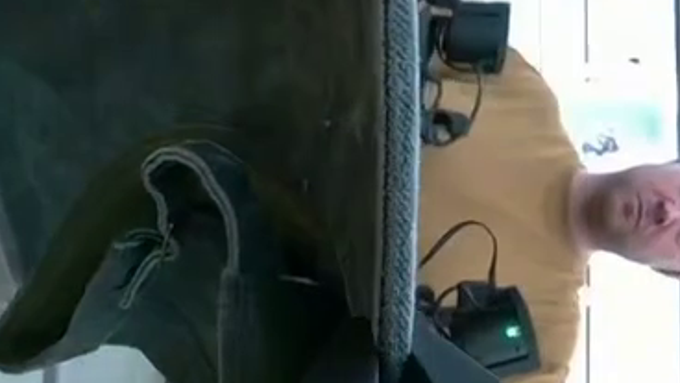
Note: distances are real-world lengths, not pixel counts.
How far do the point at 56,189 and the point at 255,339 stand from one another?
0.368ft

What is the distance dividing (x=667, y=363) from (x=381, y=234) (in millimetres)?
3433

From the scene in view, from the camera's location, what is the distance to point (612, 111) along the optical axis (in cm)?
335.8

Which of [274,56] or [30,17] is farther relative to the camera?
[30,17]

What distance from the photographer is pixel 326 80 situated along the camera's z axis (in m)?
0.130

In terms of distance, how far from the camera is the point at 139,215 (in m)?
0.161

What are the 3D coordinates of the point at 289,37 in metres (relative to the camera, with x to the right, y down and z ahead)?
(-0.012, -0.036, 0.143)

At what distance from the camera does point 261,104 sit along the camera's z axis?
0.154 m

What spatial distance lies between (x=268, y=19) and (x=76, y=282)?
8.9 cm

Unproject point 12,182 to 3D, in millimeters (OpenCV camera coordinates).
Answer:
(-109, -3, 196)

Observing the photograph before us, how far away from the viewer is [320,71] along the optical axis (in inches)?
5.22

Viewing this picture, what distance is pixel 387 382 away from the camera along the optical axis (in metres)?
0.086

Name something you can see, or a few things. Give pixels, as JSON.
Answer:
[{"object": "mustard shirt", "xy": [507, 191]}]

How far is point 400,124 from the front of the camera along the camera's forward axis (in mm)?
92

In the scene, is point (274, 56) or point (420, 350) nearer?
point (420, 350)

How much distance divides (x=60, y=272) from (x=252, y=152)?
2.55 inches

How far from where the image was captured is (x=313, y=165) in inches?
5.38

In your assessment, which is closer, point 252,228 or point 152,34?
point 252,228
